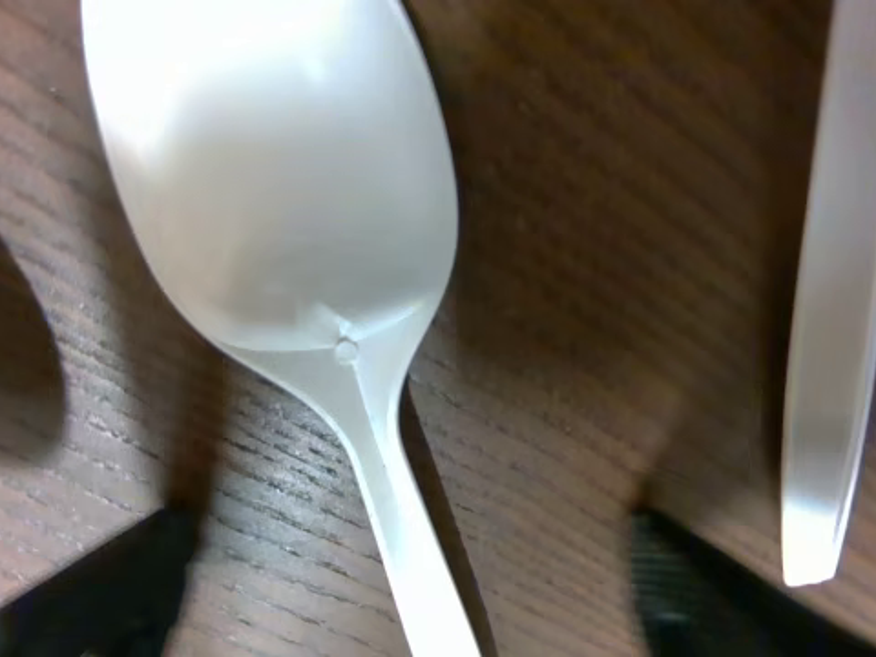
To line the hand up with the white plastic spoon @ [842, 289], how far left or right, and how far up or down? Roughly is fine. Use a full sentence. Lining up the fingers on the white plastic spoon @ [842, 289] means moving them 58 mm to the right and 43 mm up.
